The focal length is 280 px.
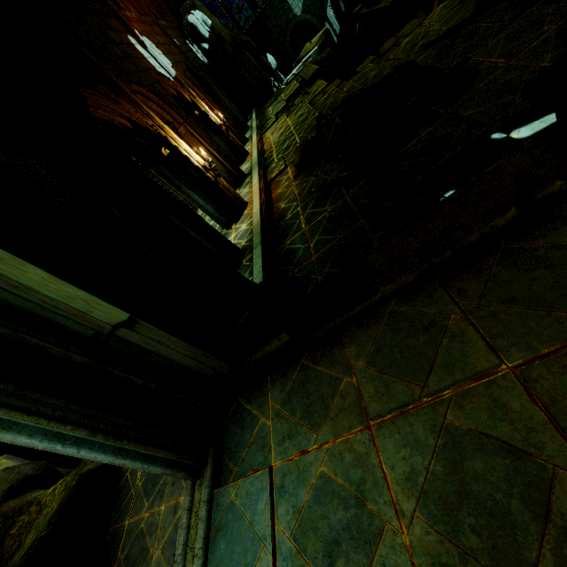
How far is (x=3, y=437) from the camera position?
2.26 meters

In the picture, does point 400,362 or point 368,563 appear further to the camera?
point 400,362

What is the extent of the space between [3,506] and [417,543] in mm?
9978

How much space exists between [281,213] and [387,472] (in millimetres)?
6925

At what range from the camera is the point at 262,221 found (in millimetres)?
7691

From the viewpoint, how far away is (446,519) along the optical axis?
1.73 m

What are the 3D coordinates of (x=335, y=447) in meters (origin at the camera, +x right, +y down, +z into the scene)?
(0.45, 1.41, 2.44)

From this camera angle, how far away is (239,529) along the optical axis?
259 centimetres

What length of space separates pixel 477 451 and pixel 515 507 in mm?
292

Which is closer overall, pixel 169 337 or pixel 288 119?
pixel 169 337

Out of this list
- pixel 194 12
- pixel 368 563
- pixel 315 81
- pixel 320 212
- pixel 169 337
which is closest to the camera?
pixel 368 563

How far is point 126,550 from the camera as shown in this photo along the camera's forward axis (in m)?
4.29

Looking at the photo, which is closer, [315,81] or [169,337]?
[169,337]

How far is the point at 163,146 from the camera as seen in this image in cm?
784

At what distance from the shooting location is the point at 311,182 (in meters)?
7.88

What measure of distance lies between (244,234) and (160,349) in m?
5.79

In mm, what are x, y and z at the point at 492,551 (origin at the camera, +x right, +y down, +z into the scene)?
(1131, 1453, 1537)

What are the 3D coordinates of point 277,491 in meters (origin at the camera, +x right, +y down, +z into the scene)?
(-0.05, 1.89, 2.58)

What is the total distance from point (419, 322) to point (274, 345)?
1504 millimetres

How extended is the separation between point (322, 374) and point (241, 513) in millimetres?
1483

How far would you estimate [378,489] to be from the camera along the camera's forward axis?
2.05 meters

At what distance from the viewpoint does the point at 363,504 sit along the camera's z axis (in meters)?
2.06

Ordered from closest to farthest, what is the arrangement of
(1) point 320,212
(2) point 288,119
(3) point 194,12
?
(1) point 320,212
(2) point 288,119
(3) point 194,12
